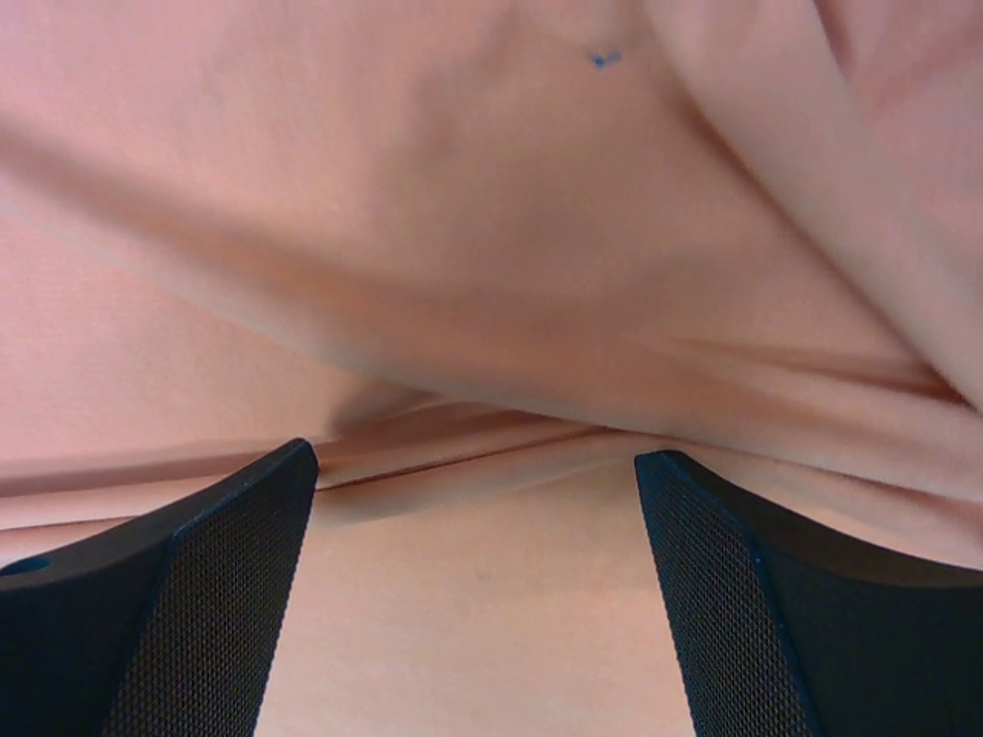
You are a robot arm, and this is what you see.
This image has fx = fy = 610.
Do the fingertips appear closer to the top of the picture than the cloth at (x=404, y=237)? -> no
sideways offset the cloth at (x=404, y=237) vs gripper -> left: 0.014 metres
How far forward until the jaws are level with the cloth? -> 0.029 metres
